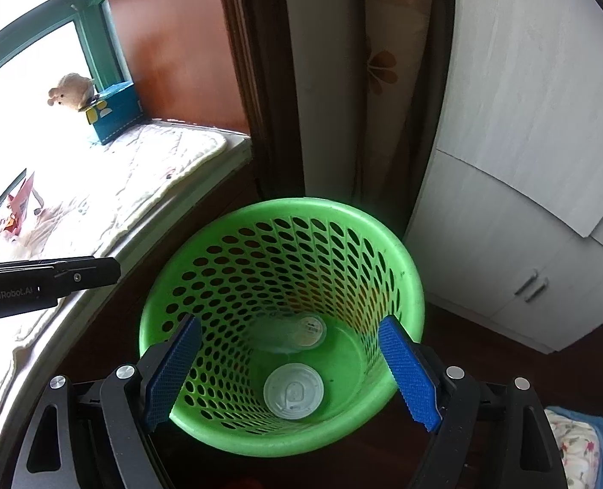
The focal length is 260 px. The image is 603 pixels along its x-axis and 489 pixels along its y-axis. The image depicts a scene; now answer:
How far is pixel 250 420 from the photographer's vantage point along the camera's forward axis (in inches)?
9.00

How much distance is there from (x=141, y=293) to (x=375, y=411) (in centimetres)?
25.9

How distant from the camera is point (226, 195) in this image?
32.2 centimetres

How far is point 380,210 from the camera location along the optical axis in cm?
71.5

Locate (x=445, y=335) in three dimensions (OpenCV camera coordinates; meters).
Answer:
(0.410, 0.255, 0.635)

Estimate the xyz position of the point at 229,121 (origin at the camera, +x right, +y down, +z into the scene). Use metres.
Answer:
(-0.092, -0.161, 0.307)

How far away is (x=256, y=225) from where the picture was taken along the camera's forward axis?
0.32 metres

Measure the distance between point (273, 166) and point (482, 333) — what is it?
0.74 metres

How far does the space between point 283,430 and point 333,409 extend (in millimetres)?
183

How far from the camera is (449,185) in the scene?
42.3 centimetres

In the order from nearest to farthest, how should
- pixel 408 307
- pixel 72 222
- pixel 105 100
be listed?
pixel 408 307 < pixel 72 222 < pixel 105 100

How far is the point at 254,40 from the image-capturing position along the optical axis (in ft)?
0.72

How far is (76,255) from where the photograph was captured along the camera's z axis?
0.21m

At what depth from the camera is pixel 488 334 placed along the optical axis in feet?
2.01

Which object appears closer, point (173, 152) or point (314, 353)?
point (173, 152)

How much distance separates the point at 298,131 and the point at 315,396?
1.292 ft

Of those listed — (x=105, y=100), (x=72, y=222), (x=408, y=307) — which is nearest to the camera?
(x=408, y=307)

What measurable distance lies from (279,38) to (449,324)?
0.78 m

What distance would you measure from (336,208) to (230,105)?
18.2cm

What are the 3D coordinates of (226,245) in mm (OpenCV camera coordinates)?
(-93, 1, 316)

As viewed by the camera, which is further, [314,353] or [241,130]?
[314,353]

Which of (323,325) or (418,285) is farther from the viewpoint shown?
(323,325)

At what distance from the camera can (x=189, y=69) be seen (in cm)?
26.6
